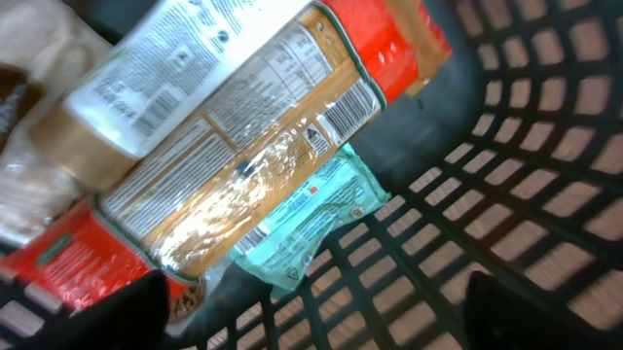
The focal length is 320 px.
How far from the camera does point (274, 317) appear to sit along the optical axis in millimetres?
245

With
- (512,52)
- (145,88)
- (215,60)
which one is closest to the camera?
(145,88)

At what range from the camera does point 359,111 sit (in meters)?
0.222

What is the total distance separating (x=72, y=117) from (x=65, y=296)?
105 mm

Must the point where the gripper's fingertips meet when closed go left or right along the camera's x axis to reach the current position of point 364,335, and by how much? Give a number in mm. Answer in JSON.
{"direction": "right", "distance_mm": 32}

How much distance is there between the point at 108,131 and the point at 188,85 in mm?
48

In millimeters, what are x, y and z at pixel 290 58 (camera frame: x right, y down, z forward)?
(-14, -73, 196)

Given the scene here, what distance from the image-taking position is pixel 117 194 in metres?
0.179

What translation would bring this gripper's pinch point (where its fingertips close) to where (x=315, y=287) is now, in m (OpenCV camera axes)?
(0.003, 0.052, 0.146)

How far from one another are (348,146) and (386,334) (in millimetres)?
131

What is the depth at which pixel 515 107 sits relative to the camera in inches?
8.82

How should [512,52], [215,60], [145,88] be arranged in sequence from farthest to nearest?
[512,52], [215,60], [145,88]

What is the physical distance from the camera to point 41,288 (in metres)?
0.183

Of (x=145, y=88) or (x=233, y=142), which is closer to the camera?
(x=145, y=88)

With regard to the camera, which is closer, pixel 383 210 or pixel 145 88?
pixel 145 88

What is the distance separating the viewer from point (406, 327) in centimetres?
17.5

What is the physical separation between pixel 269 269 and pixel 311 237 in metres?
0.041

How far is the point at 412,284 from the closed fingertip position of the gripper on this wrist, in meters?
0.119

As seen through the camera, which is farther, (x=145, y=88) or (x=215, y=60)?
(x=215, y=60)

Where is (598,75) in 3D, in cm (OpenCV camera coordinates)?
(15.6, -5.5, 17.1)

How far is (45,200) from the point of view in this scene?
201 mm

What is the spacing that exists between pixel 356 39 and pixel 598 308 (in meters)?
0.189

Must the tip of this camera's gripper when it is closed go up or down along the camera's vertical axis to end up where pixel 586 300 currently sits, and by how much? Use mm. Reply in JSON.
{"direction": "down", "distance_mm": 19}

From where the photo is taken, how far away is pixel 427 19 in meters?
0.235

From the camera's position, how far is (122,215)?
182 mm

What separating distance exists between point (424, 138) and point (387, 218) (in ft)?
0.256

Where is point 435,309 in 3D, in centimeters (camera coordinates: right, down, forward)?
(6.7, 7.3, 17.2)
